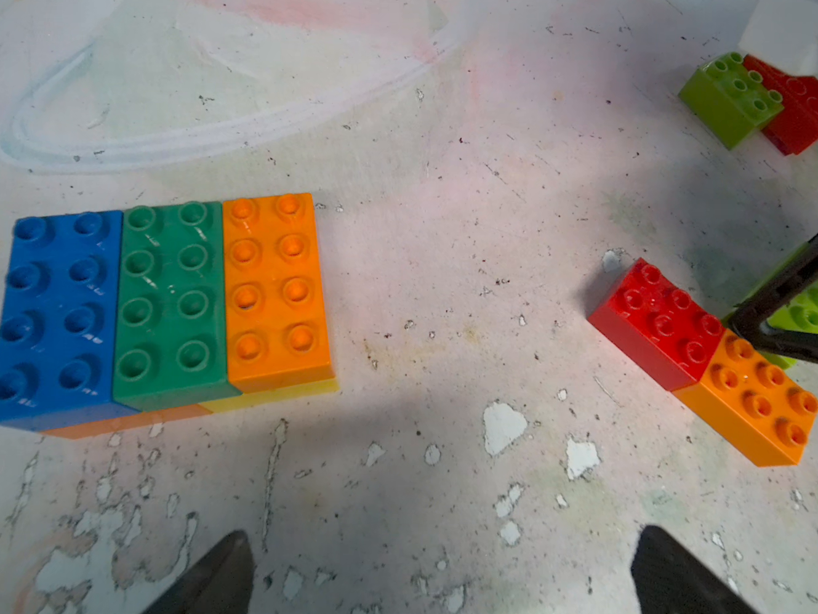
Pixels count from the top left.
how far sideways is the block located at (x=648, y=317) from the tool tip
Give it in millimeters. Something like 88 millimeters to the right.
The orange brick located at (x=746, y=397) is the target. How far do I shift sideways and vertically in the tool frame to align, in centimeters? Go 12.5 centimeters to the right and 2.3 centimeters down.
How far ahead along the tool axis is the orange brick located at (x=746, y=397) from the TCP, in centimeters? It's 7.3 centimeters.
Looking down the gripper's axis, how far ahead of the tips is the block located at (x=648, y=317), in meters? Looks like 0.093 meters.
